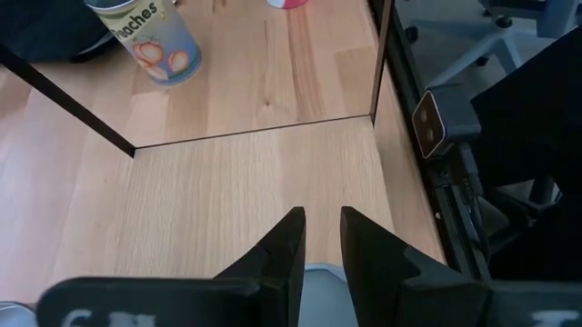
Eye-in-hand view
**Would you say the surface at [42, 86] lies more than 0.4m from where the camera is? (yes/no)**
No.

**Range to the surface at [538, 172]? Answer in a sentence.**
The distance from the camera to the surface at [538, 172] is 0.443m.

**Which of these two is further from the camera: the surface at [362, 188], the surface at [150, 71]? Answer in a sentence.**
Of the surface at [362, 188] and the surface at [150, 71], the more remote from the camera is the surface at [150, 71].

